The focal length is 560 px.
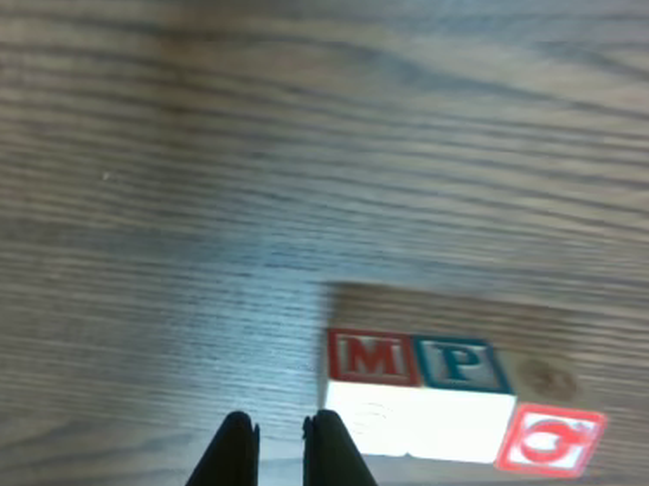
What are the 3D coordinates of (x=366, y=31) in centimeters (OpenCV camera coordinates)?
(1.2, -6.1, 16.4)

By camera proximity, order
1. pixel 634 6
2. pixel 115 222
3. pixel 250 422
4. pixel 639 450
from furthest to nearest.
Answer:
pixel 639 450 → pixel 115 222 → pixel 634 6 → pixel 250 422

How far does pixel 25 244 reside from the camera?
189 mm

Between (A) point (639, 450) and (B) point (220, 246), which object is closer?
(B) point (220, 246)

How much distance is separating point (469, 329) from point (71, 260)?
0.146 m

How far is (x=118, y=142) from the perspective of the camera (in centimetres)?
17.5

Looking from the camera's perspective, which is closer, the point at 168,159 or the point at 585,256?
the point at 168,159

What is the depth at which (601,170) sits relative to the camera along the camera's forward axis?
18.5 cm

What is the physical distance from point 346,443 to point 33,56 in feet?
0.487

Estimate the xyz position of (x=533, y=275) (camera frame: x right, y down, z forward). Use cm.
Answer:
(7.2, 1.1, 20.2)

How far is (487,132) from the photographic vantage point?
0.179m

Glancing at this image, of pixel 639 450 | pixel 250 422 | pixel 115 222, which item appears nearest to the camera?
pixel 250 422

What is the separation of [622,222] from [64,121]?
0.184 meters

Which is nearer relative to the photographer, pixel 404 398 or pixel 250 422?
pixel 250 422

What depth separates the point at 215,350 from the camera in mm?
211

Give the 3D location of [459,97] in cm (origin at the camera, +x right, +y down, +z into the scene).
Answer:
(4.0, -4.4, 17.3)

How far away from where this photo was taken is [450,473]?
24.3 cm

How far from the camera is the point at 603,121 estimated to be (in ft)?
0.586

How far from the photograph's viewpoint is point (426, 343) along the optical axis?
0.679 feet

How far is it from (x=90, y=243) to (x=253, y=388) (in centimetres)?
8.4

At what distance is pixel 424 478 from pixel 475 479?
0.021 metres

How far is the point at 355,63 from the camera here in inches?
6.60

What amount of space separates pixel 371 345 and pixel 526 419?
0.183 feet
